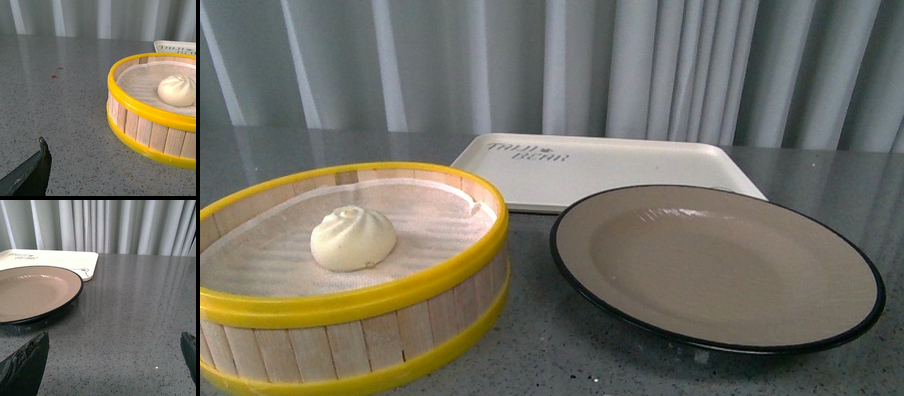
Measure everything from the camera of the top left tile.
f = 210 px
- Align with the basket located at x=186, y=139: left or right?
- The answer is right.
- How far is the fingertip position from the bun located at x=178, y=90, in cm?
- I estimate 20.6 cm.
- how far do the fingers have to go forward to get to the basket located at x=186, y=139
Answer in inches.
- Looks like 3.7 in.
